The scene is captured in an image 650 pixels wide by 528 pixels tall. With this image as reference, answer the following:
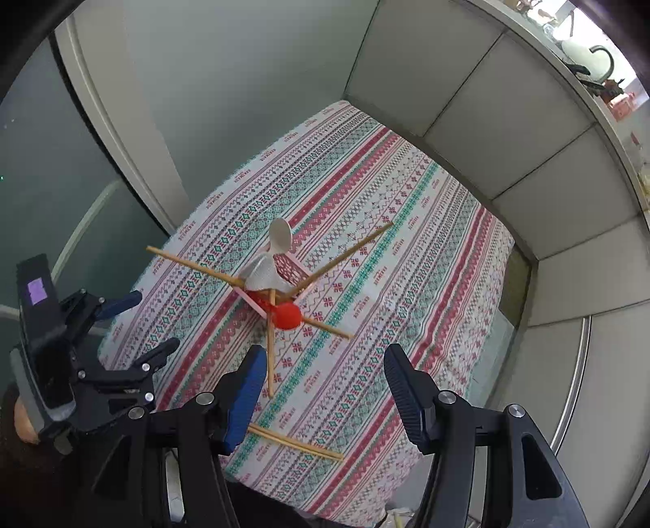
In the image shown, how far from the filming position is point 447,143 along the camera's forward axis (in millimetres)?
810

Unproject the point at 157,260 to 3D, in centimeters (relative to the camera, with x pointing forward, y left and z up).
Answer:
(34.9, 28.2, 4.2)

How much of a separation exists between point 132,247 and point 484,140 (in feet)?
3.68

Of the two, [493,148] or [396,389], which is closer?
[396,389]

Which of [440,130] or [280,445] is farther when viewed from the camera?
[440,130]

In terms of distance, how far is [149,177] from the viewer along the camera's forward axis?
11.52 inches

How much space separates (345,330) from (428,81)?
2.975 feet

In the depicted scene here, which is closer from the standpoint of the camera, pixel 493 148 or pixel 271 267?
pixel 271 267

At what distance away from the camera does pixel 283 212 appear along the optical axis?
0.42 metres

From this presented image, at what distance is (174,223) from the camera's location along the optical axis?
1.431ft

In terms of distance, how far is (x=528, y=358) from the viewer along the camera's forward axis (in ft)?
2.26

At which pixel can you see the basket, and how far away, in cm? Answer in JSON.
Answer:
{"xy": [280, 291], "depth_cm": 33.3}

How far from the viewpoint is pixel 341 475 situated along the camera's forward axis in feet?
1.11

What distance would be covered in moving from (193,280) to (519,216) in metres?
1.20

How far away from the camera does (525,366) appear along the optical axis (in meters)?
0.68

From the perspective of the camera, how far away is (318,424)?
35.4cm

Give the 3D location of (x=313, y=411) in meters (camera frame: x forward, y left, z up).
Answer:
(0.358, 0.020, -0.198)

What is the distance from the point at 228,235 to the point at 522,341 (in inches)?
42.81
